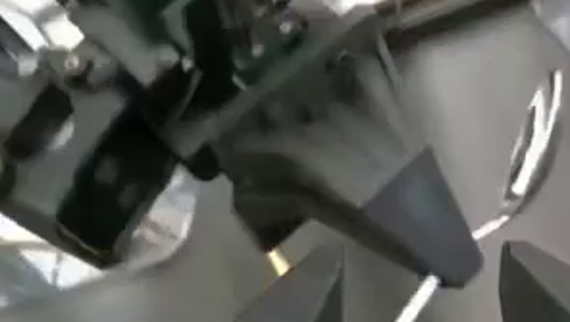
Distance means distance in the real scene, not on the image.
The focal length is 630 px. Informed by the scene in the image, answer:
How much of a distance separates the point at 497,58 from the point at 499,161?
0.407ft

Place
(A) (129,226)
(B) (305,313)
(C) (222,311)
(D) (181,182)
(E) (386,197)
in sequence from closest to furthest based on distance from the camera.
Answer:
1. (B) (305,313)
2. (E) (386,197)
3. (A) (129,226)
4. (C) (222,311)
5. (D) (181,182)

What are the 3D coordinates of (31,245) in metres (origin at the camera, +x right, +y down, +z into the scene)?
(-0.200, 0.068, 0.527)

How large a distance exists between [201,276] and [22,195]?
0.829 feet

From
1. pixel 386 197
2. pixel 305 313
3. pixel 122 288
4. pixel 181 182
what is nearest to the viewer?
pixel 305 313

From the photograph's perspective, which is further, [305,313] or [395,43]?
[395,43]

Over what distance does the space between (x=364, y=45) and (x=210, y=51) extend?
43mm

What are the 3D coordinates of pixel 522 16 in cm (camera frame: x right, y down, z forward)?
(20.5, -12.5, 51.4)

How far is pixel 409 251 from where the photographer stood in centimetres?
16.7

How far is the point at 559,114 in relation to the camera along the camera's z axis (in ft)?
1.309

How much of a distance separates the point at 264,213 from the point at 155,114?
4.8 cm

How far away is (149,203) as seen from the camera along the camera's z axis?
0.217 meters

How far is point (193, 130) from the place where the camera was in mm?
194

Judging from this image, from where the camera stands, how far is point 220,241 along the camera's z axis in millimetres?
444

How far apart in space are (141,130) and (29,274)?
0.351 meters

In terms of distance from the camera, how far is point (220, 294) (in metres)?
0.401

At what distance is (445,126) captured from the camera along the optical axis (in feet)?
1.441

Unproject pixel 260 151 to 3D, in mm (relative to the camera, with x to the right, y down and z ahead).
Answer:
(-6, -3, 173)

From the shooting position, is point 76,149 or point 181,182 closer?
point 76,149

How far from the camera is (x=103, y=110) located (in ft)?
0.612

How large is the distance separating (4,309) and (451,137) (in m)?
0.351

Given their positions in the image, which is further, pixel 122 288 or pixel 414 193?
pixel 122 288

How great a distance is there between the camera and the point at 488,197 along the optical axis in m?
0.369
